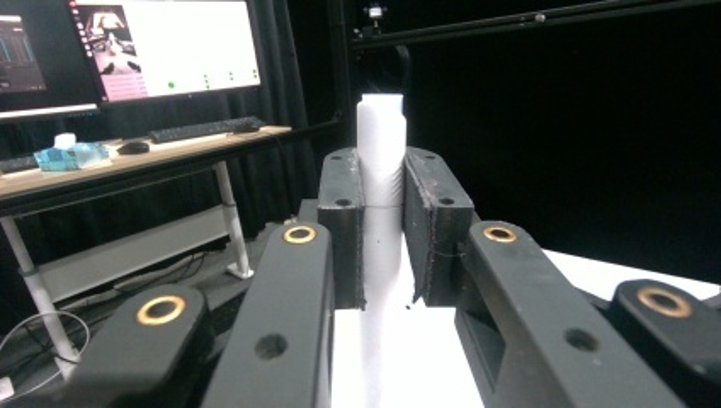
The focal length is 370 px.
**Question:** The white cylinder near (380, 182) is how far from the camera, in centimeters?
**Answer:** Its depth is about 10.5 centimeters.

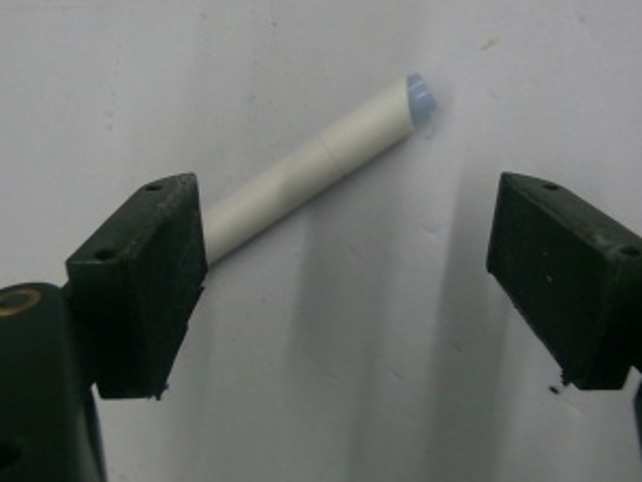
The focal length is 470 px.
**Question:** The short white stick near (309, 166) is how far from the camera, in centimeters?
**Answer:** Its depth is about 12.0 centimeters.

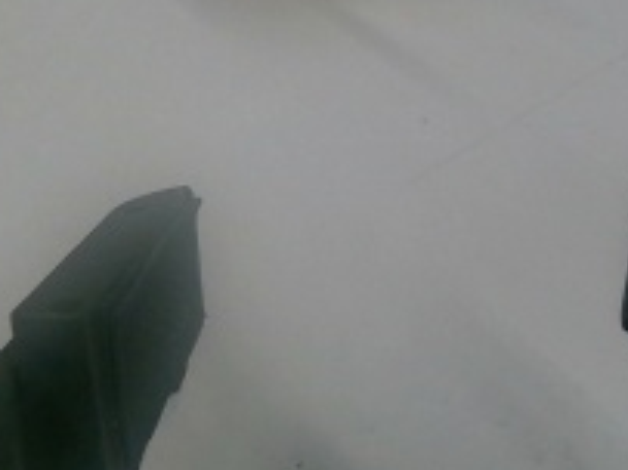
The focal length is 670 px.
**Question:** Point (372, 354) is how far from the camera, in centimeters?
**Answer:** Its depth is about 15.4 centimeters.

